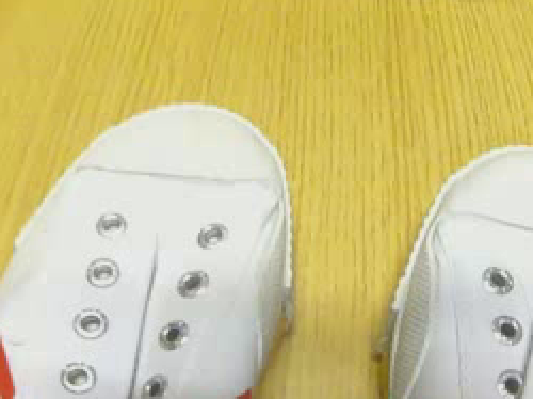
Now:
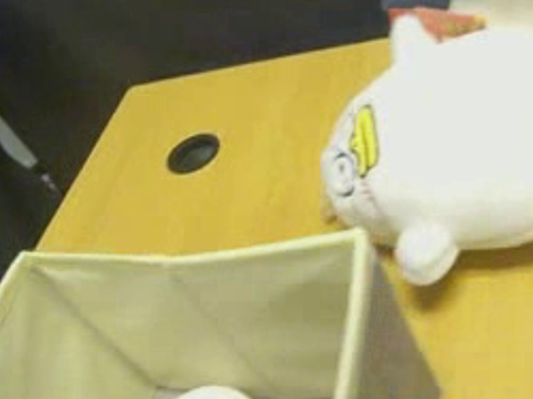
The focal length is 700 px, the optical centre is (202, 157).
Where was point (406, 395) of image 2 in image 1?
out of view
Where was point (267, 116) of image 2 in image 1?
out of view
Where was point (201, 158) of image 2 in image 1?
out of view
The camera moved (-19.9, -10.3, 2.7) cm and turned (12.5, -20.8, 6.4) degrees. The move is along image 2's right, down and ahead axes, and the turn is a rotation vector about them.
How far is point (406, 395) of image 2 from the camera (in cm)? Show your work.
In image 1: out of view, so can't triangulate
Depth by eye ≈ 28.3 cm
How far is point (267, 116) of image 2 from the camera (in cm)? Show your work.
In image 1: out of view, so can't triangulate
Depth by eye ≈ 64.8 cm
